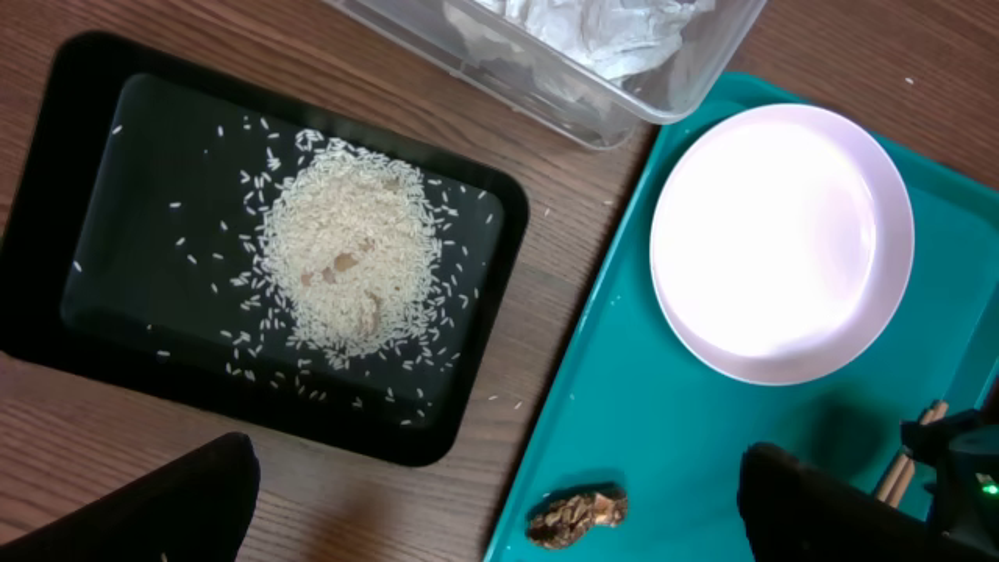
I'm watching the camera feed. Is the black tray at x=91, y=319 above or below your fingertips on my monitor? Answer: In the photo, the black tray at x=91, y=319 is above the fingertips.
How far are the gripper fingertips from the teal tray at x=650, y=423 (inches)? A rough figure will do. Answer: Around 11 inches, I'd say.
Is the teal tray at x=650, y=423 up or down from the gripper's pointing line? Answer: Shift down.
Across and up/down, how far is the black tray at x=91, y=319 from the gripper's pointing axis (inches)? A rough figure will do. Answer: Shift 10 inches left and 3 inches down.
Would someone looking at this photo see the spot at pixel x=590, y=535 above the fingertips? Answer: No.
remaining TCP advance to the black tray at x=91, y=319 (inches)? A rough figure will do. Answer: Approximately 8 inches.
